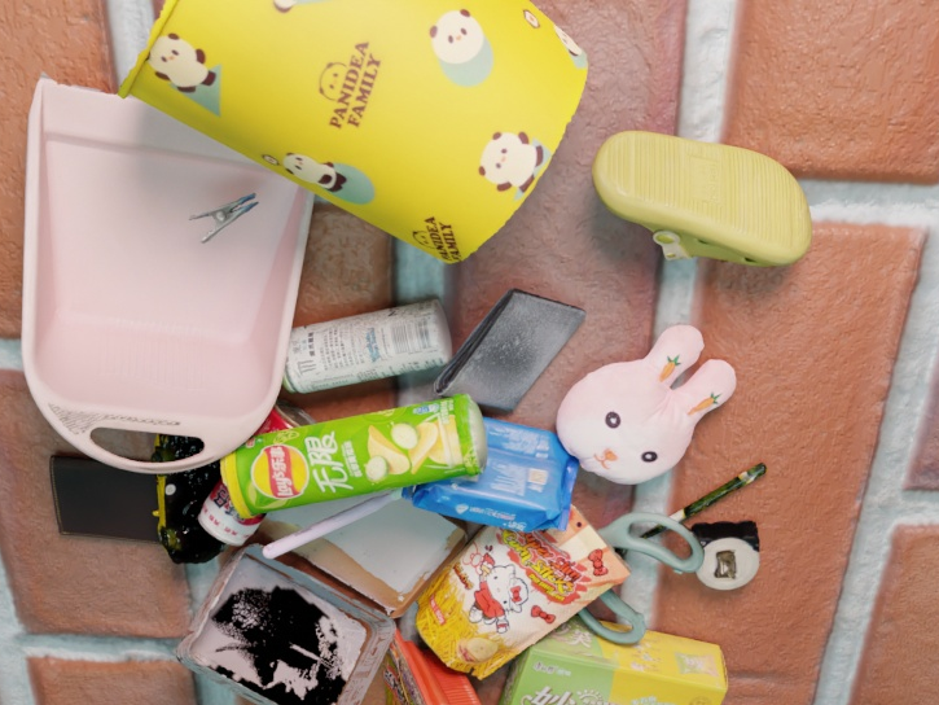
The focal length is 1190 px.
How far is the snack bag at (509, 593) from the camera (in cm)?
115.0
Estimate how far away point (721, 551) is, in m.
1.135
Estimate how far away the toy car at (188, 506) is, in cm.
111.7
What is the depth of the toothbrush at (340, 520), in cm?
109.6
